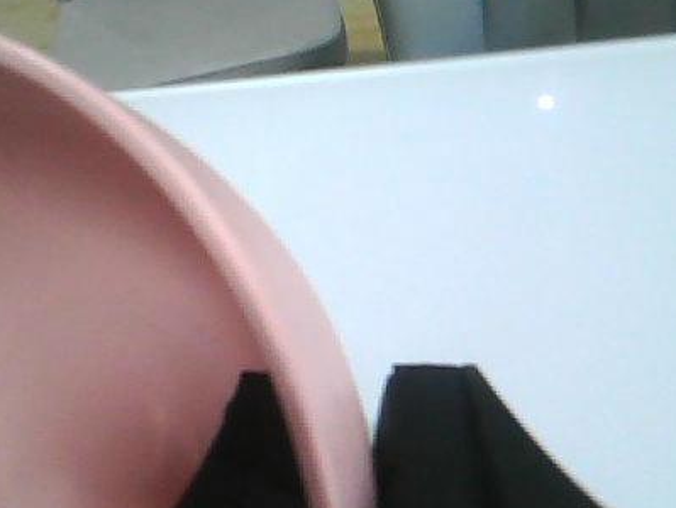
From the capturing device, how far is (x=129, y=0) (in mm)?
1362

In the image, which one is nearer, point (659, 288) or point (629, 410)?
point (629, 410)

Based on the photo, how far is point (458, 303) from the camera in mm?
432

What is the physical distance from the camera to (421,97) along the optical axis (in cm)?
55.4

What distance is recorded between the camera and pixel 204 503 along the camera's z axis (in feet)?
0.289

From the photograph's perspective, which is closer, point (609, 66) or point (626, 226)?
point (626, 226)

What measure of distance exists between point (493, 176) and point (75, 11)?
1092 mm

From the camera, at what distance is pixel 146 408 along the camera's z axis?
0.505ft

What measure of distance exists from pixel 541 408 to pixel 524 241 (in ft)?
0.339

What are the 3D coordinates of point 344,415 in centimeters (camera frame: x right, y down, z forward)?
(0.1, 1.9, 9.7)

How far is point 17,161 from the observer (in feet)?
0.439

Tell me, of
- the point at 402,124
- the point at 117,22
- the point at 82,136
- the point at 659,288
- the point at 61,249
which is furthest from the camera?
the point at 117,22

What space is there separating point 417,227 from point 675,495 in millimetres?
192

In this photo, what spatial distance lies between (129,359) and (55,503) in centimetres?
3.2

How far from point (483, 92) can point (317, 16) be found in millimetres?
739

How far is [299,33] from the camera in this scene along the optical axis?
1.204 metres

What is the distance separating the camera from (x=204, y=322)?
14.5cm

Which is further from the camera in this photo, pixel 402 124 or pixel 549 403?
pixel 402 124

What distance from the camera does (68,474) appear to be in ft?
0.523

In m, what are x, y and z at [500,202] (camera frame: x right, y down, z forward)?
(0.093, -0.030, 0.474)

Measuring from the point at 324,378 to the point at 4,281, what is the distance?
0.082 m

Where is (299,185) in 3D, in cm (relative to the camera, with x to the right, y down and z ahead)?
(-2.4, -4.3, 51.5)

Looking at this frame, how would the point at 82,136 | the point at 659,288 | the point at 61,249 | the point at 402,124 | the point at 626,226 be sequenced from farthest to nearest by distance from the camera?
the point at 402,124, the point at 626,226, the point at 659,288, the point at 61,249, the point at 82,136
